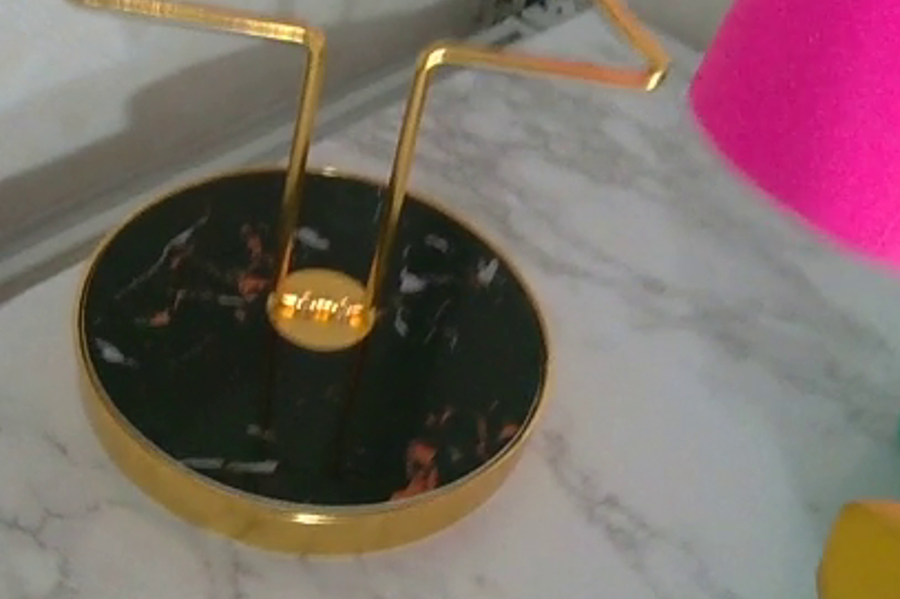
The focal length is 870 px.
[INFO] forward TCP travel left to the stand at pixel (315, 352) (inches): 6
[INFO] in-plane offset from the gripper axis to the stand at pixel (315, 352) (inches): 1 to the left / 3 down
